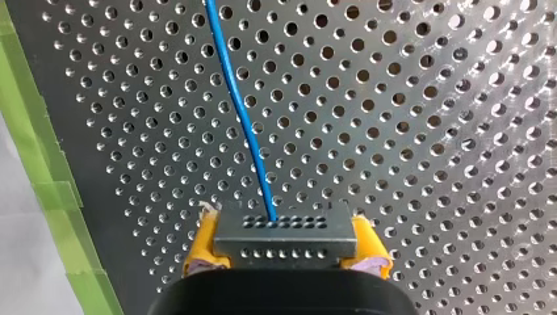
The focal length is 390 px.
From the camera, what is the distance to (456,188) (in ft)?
0.930

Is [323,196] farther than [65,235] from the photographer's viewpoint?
No

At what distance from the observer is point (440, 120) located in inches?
10.51

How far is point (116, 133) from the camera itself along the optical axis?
311mm

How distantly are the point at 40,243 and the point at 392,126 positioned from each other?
33.0 centimetres

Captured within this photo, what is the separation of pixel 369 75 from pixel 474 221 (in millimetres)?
133

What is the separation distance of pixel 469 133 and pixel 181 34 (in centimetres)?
20.7

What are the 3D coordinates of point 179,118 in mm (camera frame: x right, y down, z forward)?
(-77, -38, 304)

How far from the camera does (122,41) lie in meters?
0.286

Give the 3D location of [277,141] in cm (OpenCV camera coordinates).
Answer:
(-0.2, -2.0, 29.1)

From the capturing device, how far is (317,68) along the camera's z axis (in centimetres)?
27.0

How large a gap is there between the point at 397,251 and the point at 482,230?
0.063 m

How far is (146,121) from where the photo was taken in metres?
0.303

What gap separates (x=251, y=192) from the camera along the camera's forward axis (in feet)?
1.017

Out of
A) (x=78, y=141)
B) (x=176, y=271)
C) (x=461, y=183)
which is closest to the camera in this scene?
(x=461, y=183)

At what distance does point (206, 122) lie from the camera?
0.967ft
